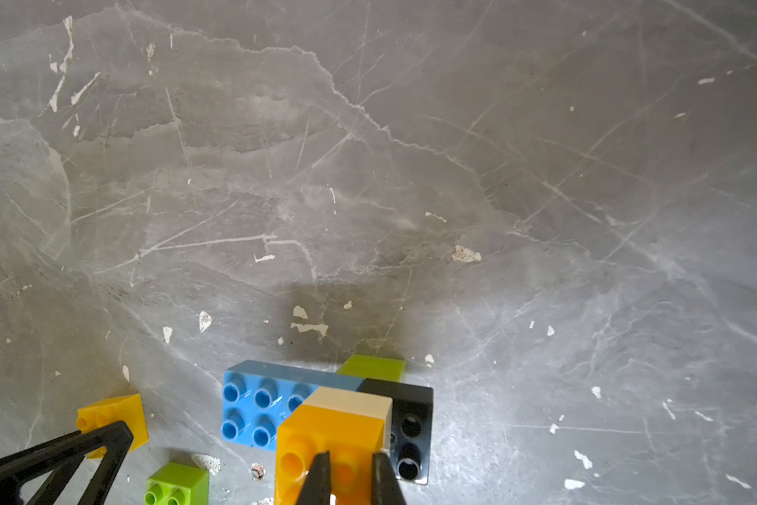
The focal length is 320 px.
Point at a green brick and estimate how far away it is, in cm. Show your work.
Location: (177, 485)
Opposite edges: (144, 499), (207, 502)
Span in pixels = √((207 - 144)² + (502 - 499)²) = 63 px
Actual span ≈ 3.6 cm
Distance from the camera = focal length · actual span / span in pixels = 320 · 3.6 / 63 = 18.3 cm
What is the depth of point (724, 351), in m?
0.150
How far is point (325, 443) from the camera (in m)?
0.087
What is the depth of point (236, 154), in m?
0.184
